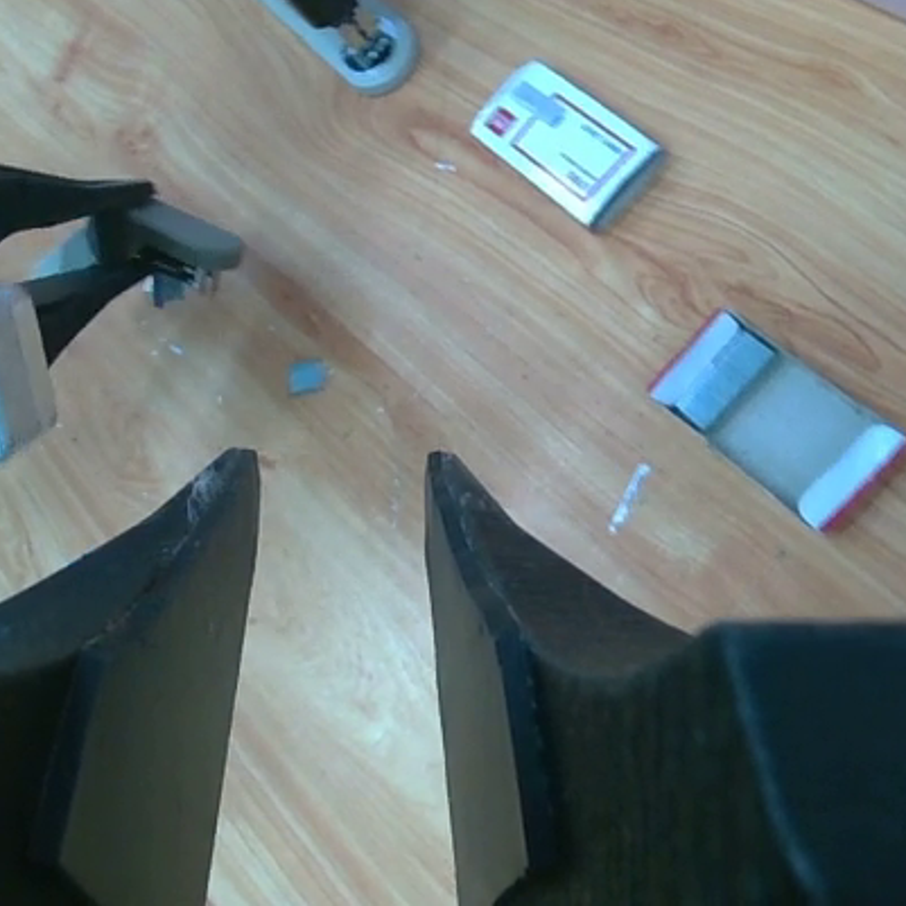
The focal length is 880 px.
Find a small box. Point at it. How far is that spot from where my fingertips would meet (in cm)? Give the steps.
Where the fingertips would meet: pixel (339, 473), depth ≈ 14.9 cm
Small box: pixel (787, 425), depth ≈ 28.3 cm
Ahead = object depth - fingertip depth = 28.3 - 14.9 = 13.4 cm
Right of the fingertips ≈ 13.9 cm
Down from the fingertips ≈ 0.2 cm
Straight-line distance = sqrt(ahead^2 + right^2 + down^2) = sqrt(13.4^2 + 13.9^2 + 0.2^2) = 19.3 cm
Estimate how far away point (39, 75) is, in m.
0.52
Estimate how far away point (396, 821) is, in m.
0.31
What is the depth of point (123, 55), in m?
0.49
